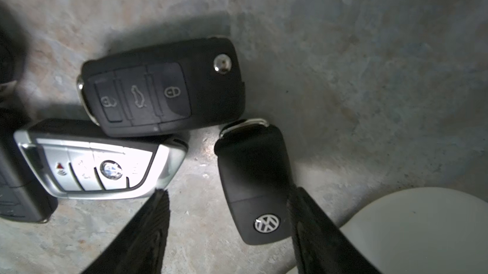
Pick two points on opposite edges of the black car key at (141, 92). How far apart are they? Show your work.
Real span ≈ 6.6 cm
Edges: (83, 104), (240, 74)
Apparent span = √((240 - 83)² + (104 - 74)²) = 160 px
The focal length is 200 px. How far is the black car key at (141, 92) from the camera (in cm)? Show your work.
Depth = focal length × real span / apparent span = 200 × 6.6 / 160 = 8.2 cm
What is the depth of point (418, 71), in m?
0.092
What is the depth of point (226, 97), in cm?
7.6
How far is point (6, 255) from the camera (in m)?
0.132
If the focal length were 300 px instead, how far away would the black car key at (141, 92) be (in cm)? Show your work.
Depth = focal length × real span / apparent span = 300 × 6.6 / 160 = 12.4 cm
